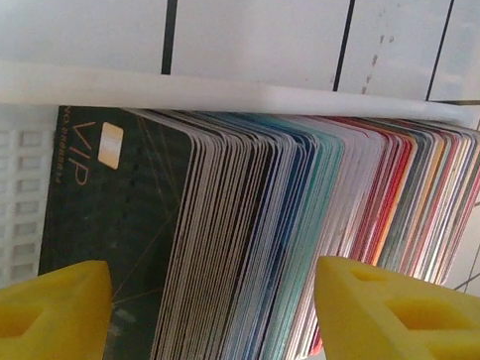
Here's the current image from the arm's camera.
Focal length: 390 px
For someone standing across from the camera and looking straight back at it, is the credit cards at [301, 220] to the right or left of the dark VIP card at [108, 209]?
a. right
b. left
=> b. left
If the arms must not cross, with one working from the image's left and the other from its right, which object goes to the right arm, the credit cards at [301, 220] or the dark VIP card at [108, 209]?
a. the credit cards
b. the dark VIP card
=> a. the credit cards
